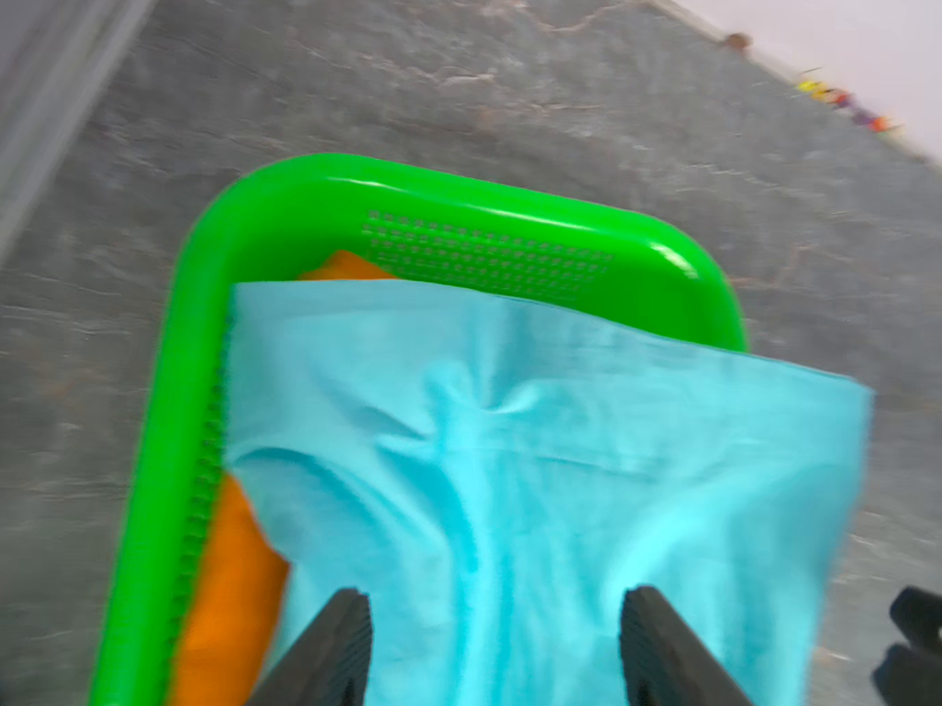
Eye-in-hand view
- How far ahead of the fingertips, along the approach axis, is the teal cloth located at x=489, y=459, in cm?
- About 9.0 centimetres along the axis.
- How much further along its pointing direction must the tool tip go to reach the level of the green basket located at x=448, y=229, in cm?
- 17.0 centimetres from the fingertips.
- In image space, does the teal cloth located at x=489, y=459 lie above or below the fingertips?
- The teal cloth located at x=489, y=459 appears above the fingertips in the picture.
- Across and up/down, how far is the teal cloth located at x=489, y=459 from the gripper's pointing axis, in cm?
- Move 0.1 centimetres right and 3.7 centimetres down.
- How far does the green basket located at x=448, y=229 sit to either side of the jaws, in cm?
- I'd say 1.9 centimetres left.
